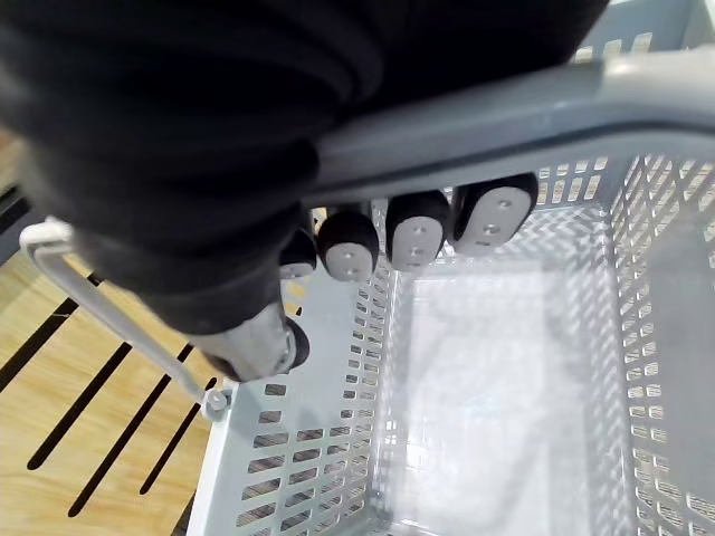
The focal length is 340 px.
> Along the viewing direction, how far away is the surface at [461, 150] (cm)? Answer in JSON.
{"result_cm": 6.3}
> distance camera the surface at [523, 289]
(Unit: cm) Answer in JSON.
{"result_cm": 32.6}
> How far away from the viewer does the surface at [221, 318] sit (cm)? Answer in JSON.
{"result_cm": 7.2}
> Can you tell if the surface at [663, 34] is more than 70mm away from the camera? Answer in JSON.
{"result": true}
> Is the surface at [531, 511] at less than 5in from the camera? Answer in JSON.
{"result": false}
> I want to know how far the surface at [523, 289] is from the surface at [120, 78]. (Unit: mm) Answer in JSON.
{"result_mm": 348}
